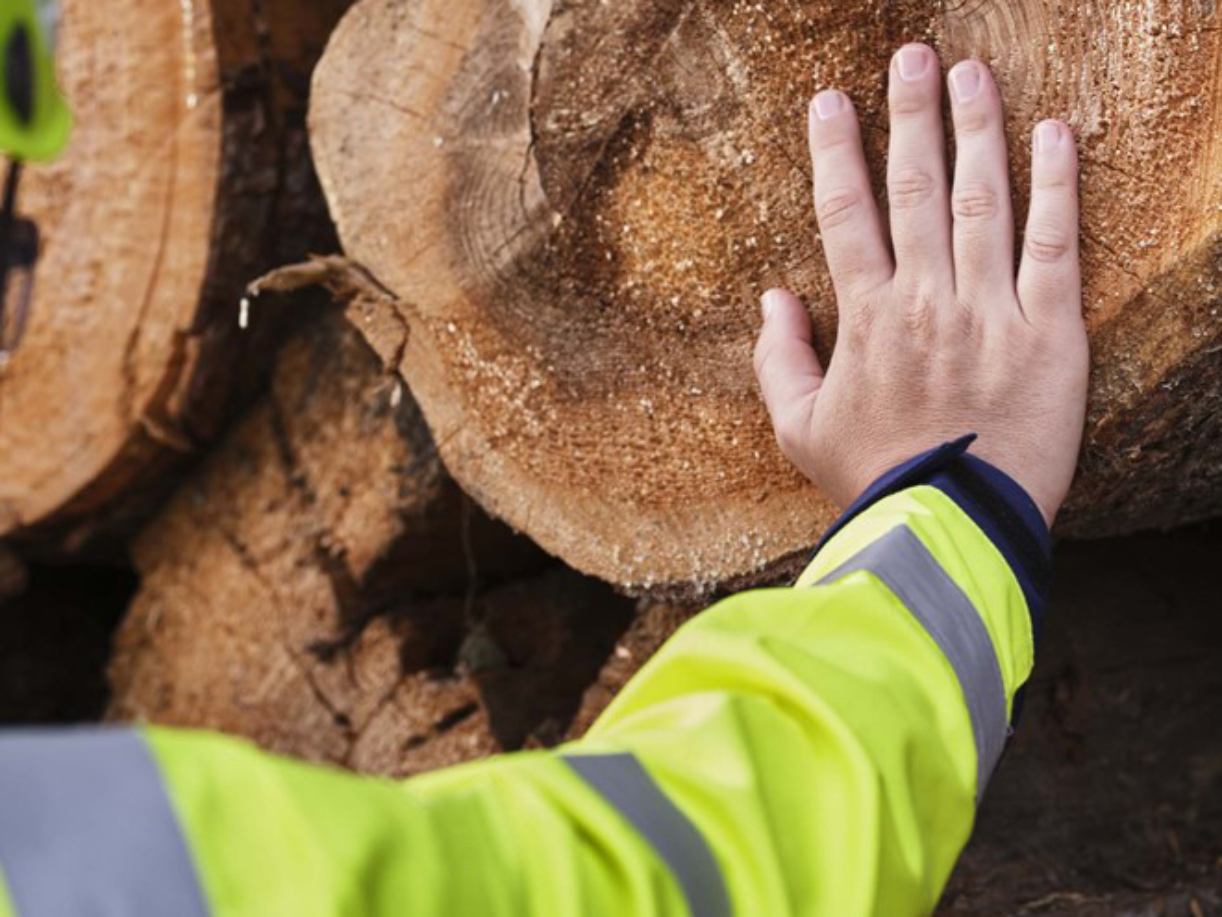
estimated depth of the navy blue cuff seen at 982,508: 1037 millimetres
Distance (the reflective silver stripe seen at 945,630, the navy blue cuff seen at 982,508): 90 millimetres
